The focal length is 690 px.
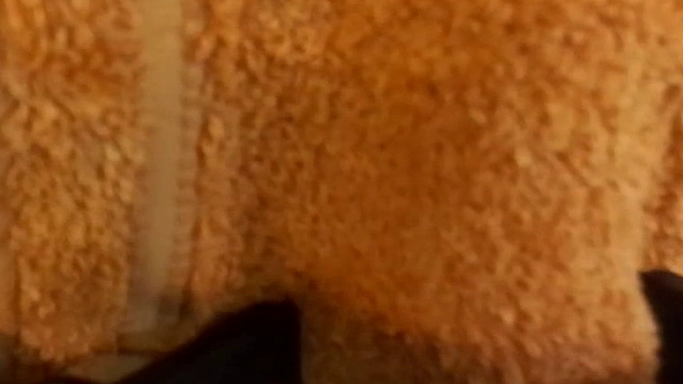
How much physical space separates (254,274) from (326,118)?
0.102ft

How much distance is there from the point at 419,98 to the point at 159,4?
0.04m

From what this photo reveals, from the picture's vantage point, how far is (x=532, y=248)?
106 millimetres

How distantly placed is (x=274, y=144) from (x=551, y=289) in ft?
0.16

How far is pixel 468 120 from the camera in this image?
0.10 metres

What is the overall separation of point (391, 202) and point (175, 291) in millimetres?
40

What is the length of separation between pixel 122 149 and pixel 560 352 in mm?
74

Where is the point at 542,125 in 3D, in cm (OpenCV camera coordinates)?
(2.9, -1.0, 10.1)

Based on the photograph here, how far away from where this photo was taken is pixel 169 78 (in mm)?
103

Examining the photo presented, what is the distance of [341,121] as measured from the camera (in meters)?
0.11

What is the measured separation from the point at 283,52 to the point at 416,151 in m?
0.03

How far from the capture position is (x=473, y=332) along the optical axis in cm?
11.0

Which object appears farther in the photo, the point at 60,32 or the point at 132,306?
the point at 132,306

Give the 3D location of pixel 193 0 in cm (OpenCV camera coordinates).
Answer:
(-2.2, -2.8, 10.0)

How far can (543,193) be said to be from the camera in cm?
10.4

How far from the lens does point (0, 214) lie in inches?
4.10

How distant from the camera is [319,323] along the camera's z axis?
0.12m

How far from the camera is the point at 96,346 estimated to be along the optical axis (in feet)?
0.38

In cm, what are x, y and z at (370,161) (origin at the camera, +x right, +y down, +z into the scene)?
(0.4, -0.5, 10.8)
